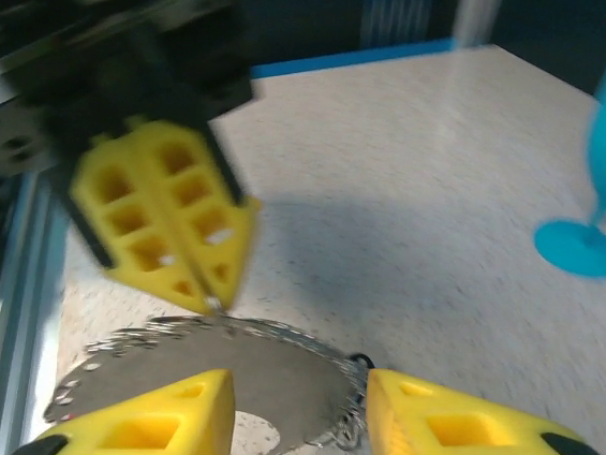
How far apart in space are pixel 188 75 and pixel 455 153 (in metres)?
0.415

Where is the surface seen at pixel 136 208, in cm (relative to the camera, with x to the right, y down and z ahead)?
(-5.0, -0.6, 12.5)

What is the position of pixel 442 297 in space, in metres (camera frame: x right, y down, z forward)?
(0.113, 0.057, 0.342)

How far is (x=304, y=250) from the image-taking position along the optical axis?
380 millimetres

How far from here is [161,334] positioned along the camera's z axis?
13.4cm

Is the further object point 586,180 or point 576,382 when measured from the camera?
point 586,180

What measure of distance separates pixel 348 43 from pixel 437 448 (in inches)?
30.40

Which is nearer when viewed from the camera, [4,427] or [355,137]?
[4,427]

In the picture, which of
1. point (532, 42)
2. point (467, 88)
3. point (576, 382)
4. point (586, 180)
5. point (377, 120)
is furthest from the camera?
point (532, 42)

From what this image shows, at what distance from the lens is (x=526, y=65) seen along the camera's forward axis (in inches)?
27.27

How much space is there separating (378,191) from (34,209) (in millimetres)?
357

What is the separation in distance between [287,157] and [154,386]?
371 mm

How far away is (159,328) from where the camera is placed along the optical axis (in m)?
0.134

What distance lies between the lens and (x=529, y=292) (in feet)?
1.136

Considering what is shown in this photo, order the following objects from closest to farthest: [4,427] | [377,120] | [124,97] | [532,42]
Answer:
[124,97], [4,427], [377,120], [532,42]

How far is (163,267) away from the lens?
0.421ft

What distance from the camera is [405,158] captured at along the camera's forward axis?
48.9cm

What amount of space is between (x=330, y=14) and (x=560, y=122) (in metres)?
0.390

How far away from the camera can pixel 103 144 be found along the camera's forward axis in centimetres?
12.0

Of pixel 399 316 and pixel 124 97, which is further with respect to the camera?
pixel 399 316

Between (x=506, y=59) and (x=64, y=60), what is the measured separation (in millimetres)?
759

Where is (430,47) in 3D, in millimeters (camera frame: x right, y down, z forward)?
(237, -334, 788)

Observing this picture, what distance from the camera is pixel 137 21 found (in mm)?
122
